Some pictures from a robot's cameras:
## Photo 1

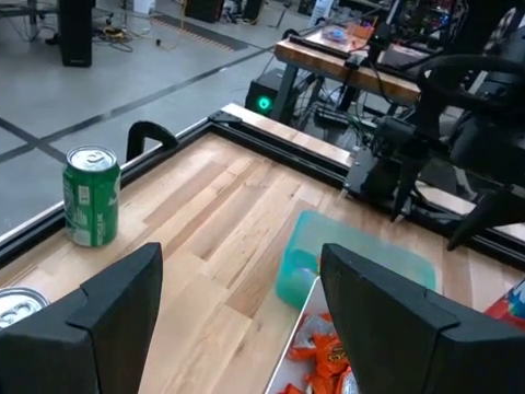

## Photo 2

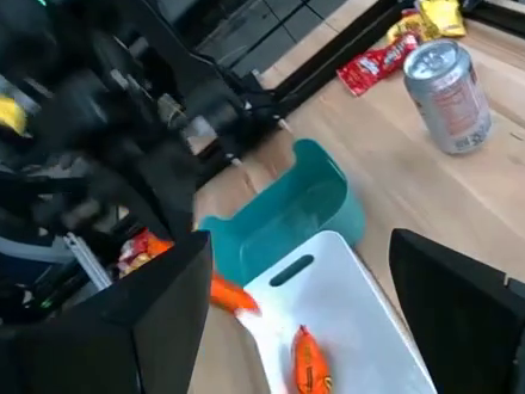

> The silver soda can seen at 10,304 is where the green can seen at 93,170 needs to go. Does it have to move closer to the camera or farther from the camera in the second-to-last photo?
closer
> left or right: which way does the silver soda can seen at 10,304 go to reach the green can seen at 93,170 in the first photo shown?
right
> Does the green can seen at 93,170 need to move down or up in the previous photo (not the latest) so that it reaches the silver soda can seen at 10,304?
down
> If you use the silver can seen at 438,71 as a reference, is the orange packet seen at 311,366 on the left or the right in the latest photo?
left
